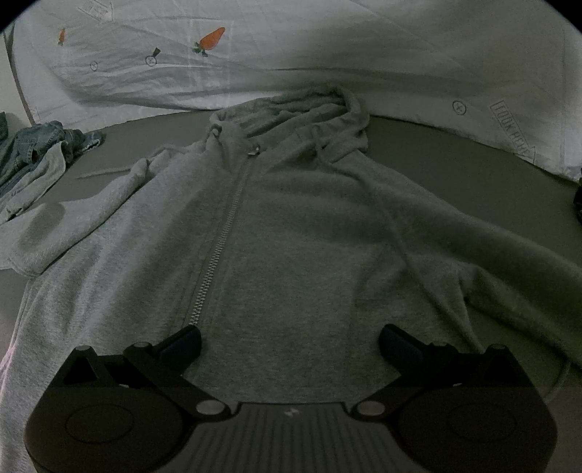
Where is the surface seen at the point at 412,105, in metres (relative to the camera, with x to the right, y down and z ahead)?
(0.211, -0.270, 0.382)

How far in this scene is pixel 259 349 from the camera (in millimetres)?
143

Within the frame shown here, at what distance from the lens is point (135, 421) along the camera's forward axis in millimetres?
48

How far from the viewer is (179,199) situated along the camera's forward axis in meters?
0.231

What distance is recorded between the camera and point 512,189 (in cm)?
27.7

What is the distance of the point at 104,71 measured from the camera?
15.44 inches

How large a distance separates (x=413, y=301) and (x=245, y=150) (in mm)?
231

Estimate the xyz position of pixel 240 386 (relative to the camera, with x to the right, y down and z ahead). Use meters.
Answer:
(-0.026, 0.064, 0.127)

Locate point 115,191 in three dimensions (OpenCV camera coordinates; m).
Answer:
(-0.179, -0.071, 0.227)

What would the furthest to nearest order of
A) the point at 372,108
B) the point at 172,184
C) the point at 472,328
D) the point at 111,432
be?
the point at 372,108 > the point at 172,184 > the point at 472,328 > the point at 111,432

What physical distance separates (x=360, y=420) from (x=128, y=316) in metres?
0.159

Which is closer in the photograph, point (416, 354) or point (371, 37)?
point (416, 354)

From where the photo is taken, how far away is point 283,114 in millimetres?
373

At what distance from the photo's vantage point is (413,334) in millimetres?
143

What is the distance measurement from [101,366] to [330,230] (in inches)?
6.75

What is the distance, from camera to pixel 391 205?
20.9cm

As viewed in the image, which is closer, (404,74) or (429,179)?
(429,179)

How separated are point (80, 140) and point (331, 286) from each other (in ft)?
1.955

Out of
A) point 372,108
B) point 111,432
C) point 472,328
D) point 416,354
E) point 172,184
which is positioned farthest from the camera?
point 372,108

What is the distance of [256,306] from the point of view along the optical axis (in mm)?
161

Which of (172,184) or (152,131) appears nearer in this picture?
(172,184)

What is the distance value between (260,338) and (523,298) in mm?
190

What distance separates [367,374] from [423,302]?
61mm
